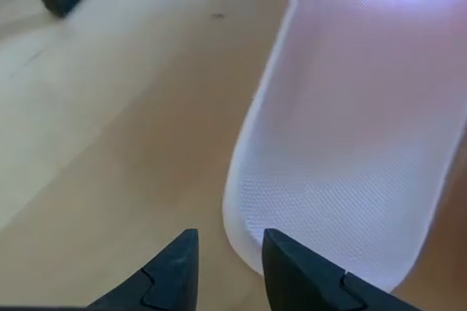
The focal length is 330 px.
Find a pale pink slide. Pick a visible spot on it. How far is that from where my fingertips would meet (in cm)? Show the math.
Where the fingertips would meet: at (223, 245), depth ≈ 11.0 cm
Pale pink slide: at (381, 62), depth ≈ 15.6 cm
Ahead = object depth - fingertip depth = 15.6 - 11.0 = 4.6 cm
Right of the fingertips ≈ 8.0 cm
Down from the fingertips ≈ -7.8 cm
Distance = √(ahead² + right² + down²) = √(4.6² + 8.0² + (-7.8)²) = 12.1 cm
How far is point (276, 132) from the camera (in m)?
0.14
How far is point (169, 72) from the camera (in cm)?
16.5
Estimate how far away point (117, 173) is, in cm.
14.7
